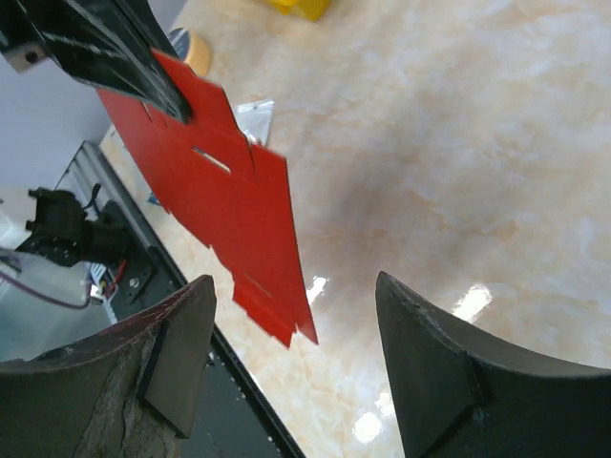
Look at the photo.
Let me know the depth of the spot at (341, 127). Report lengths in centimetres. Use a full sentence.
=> From where the picture was taken, the spot at (341, 127) is about 42.3 cm away.
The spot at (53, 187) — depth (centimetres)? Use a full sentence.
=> Seen from the camera, the spot at (53, 187) lies at a depth of 77.9 cm.
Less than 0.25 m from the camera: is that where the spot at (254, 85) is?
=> no
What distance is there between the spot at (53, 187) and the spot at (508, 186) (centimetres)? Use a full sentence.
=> The spot at (53, 187) and the spot at (508, 186) sit about 84.2 cm from each other.
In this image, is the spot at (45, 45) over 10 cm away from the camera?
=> yes
